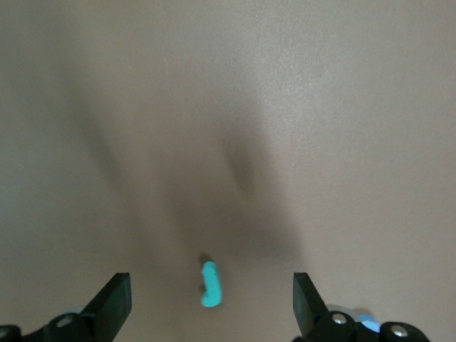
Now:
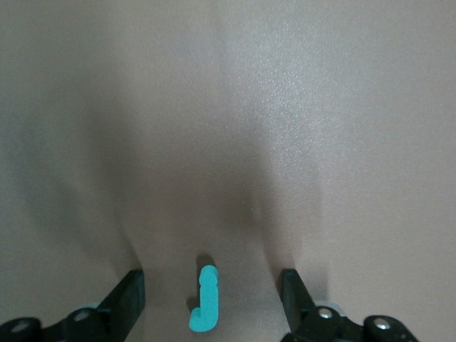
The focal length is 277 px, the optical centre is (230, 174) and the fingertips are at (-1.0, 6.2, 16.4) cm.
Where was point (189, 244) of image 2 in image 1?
[188, 244]
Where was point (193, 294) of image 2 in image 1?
[200, 283]
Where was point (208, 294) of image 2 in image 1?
[212, 282]
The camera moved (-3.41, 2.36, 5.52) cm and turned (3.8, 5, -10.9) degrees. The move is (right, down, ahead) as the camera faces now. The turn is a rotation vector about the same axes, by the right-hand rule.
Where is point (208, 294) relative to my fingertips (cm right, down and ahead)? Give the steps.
Match in image 1: (212, 282)
Lens distortion: small
Without the rotation = (212, 282) rotated by (-3.8, -5, 10.9) degrees = (164, 297)
Shift in x = 164 - 208 = -44 px
Pixels from centre = 164 - 230 = -66 px
Depth = (focal length × move right - pixels from centre × move ahead) / shift = (277 × (-3.41) - (-66) × 5.52) / (-44) = (-944.57 - (-364.32)) / (-44) = -580.25 / (-44) = 13.2 cm
Right of the camera = (x - centre x) × depth / focal length = (208 - 230) × 13.2 / 277 = -1.0 cm
Down from the camera = (y - centre y) × depth / focal length = (294 - 174) × 13.2 / 277 = 5.7 cm
Offset = (right, down, depth) - fingertips = (-1.0, 5.7, 13.2) - (-1.0, 6.2, 16.4) = (0.0, -0.5, -3.2) cm
Would the fingertips close on that exact spot? maybe
